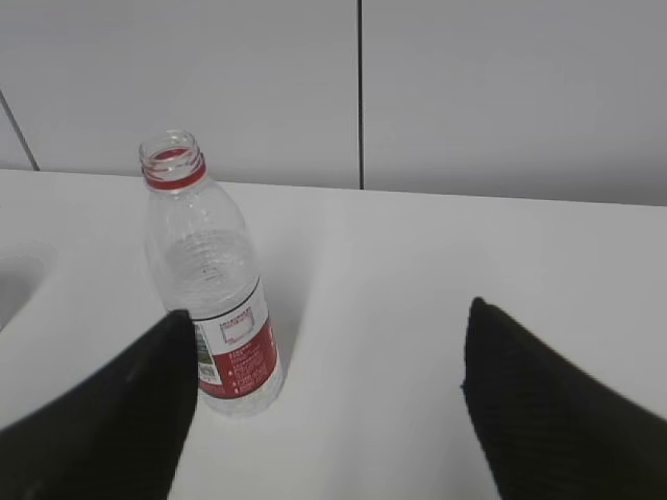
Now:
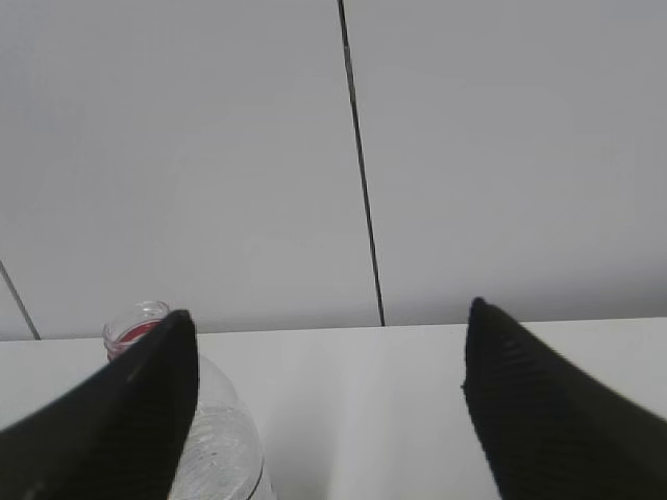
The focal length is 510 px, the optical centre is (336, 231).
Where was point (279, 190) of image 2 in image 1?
[277, 49]
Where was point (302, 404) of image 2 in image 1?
[284, 249]
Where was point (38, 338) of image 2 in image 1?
[37, 168]
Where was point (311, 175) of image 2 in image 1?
[309, 38]
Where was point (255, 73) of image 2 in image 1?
out of view
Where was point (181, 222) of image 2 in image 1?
[179, 71]
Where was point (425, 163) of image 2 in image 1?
[421, 38]
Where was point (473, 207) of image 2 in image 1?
[460, 88]
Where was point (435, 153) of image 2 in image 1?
[431, 29]
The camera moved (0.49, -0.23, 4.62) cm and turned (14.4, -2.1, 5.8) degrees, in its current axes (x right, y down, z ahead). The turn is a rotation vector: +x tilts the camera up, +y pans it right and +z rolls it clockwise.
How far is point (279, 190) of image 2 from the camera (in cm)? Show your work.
Same point in image 1: (277, 49)
Lens distortion: small
With the camera's turn undone = (277, 49) rotated by (-14.4, 2.1, -5.8) degrees = (288, 190)
Disparity in x = 288 - 279 = 9 px, too small to triangulate
Estimated depth ≈ 49.5 cm
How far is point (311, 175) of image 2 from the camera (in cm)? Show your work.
Same point in image 1: (309, 38)
Lens distortion: small
With the camera's turn undone = (309, 38) rotated by (-14.4, 2.1, -5.8) degrees = (317, 177)
Disparity in x = 317 - 311 = 6 px, too small to triangulate
Estimated depth ≈ 48.3 cm
